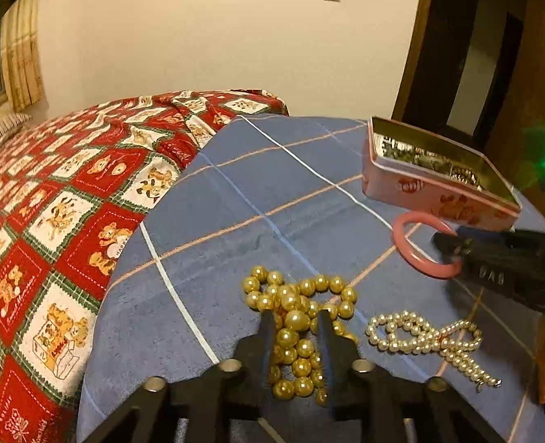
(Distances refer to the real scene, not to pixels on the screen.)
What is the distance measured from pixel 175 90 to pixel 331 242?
164.5 cm

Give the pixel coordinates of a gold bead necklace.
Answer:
(291, 302)

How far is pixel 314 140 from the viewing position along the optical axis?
32.0 cm

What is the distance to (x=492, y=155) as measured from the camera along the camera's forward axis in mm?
1187

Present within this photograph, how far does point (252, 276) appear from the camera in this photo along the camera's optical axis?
0.511ft

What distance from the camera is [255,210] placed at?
20.8 cm

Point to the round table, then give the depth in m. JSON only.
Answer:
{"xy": [271, 199], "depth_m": 0.221}

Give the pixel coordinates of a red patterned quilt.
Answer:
(66, 215)

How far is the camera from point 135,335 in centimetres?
11.8

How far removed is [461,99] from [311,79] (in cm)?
231.2

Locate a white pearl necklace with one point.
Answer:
(421, 334)

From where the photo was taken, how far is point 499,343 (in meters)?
0.116

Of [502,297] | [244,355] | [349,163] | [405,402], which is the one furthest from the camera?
[349,163]

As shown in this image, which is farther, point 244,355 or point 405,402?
point 244,355

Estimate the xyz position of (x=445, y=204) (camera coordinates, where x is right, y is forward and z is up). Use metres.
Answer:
(0.174, 0.211, 0.022)

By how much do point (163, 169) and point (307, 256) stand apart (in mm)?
199

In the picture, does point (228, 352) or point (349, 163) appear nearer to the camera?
point (228, 352)

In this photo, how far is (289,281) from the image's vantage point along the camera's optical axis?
0.525 ft

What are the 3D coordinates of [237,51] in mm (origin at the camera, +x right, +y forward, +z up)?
(-216, 1181, 973)

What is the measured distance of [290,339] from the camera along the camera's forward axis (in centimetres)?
11.8

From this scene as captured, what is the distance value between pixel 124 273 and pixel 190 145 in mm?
210
